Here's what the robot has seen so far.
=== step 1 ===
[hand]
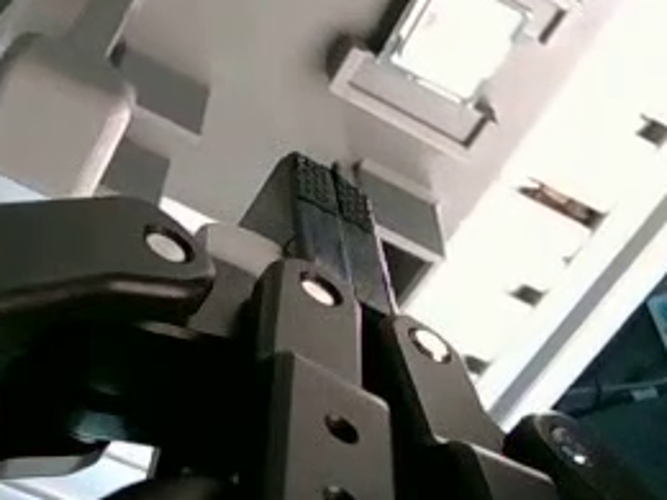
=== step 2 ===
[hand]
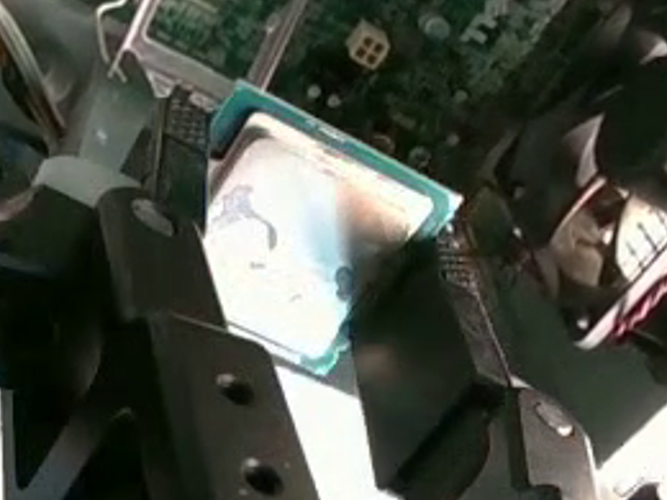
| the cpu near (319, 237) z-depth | 148 millimeters. |
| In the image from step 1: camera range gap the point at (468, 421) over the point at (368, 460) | 26 millimeters. |
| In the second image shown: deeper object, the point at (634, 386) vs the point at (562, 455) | The point at (634, 386). |
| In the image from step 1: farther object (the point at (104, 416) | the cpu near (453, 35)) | The cpu near (453, 35). |
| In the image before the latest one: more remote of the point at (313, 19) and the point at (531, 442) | The point at (313, 19). |
